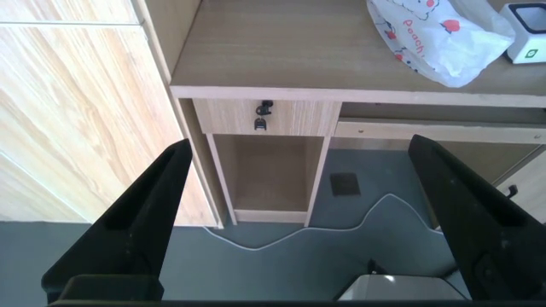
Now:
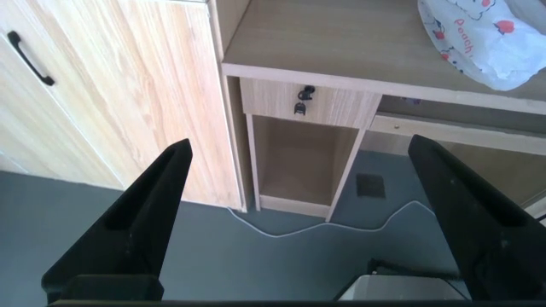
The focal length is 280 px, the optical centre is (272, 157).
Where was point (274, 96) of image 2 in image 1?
[231, 114]
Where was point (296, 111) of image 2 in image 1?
[256, 126]
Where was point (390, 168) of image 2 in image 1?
[361, 164]
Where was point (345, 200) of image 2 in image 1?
[322, 202]
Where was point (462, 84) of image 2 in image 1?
[418, 85]
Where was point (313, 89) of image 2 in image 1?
[271, 103]
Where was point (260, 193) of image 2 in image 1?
[234, 208]
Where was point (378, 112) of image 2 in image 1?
[340, 119]
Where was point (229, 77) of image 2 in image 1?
[180, 99]
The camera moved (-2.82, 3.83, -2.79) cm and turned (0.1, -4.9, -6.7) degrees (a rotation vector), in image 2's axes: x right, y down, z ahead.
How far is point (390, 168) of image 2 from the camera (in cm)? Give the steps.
Match in image 1: (361, 164)
Lens distortion: small
Corrected for the turn = (361, 164) rotated by (-0.1, 4.9, 6.7) degrees = (387, 177)
Parallax in y = 177 - 168 = 9 px, too small to triangulate
Depth ≈ 128.9 cm
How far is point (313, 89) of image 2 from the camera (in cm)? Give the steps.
Match in image 1: (271, 103)
Lens distortion: small
Corrected for the turn = (271, 103) rotated by (-0.1, 4.9, 6.7) degrees = (301, 105)
Parallax in y = 105 - 89 = 16 px
Pixels from centre = 105 - 157 = -52 px
Depth = (focal length · move down - pixels from centre · move ahead) / parallax = (280 · 3.83 - (-52) · (-2.79)) / 16 = (1072.4 - 145.08) / 16 = 927.32 / 16 = 58.0 cm
